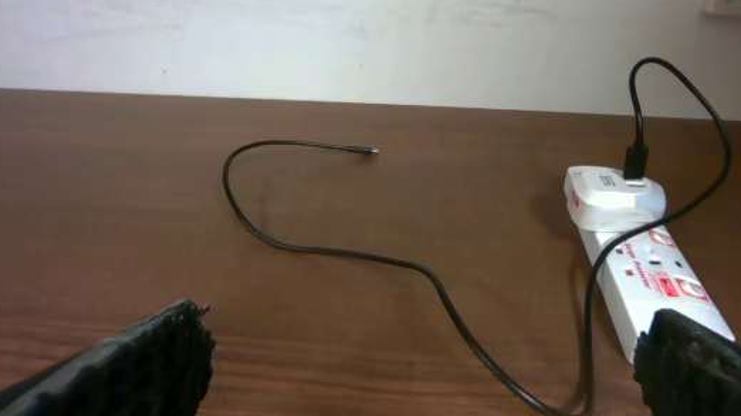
Is the pixel column number of the strip at x=657, y=287 higher than that of the image's centre column?
yes
Which side should I shove the strip at x=657, y=287 from, right or left, so it slides out of the frame across the closer side edge?
left
